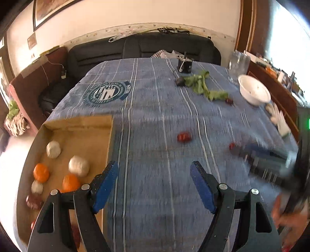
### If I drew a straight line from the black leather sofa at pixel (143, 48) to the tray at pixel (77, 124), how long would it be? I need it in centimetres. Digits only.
112.9

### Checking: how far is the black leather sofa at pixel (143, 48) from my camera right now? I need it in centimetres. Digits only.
99.5

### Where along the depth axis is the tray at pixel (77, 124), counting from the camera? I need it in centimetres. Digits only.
21.5

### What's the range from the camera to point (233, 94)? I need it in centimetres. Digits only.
33.8

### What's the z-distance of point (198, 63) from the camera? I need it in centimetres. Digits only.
49.7

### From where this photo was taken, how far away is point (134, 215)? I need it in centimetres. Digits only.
13.6

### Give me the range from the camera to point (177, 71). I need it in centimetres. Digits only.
42.7

